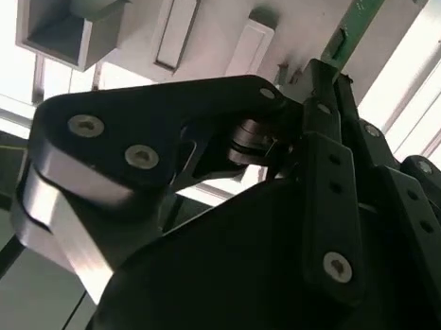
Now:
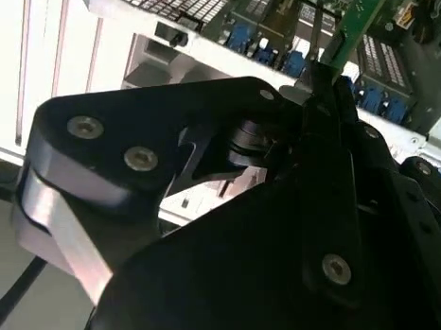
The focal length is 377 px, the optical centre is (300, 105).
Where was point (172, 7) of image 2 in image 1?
out of view
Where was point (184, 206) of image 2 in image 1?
hidden
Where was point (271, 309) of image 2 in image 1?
on the gripper
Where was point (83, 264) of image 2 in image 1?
on the gripper
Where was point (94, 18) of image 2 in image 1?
out of view
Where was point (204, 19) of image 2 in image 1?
out of view
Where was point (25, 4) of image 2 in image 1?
out of view
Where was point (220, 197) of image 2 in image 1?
hidden
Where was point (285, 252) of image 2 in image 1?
on the gripper
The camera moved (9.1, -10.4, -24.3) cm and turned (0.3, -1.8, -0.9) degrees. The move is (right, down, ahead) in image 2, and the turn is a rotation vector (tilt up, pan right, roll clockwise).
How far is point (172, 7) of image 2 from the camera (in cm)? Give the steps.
In image 1: out of view, so can't triangulate
Depth by eye ≈ 26.1 cm
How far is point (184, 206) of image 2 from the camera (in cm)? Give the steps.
In image 1: hidden, so can't triangulate
Depth by eye ≈ 54.5 cm
